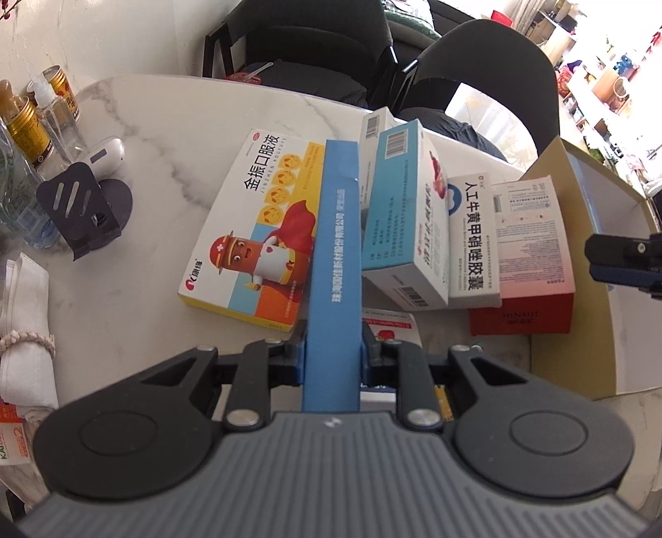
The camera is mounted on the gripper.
- pixel column 249, row 12 or the table at pixel column 123, row 298 farther away: Pixel column 249, row 12.
- true distance pixel column 137, row 350 to the long blue box at pixel column 333, row 265: 0.189 metres.
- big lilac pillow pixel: No big lilac pillow visible.
- sensor-to-medicine boxes at pixel column 430, row 231 distance: 0.207 metres.
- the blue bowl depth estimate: Not in this picture.
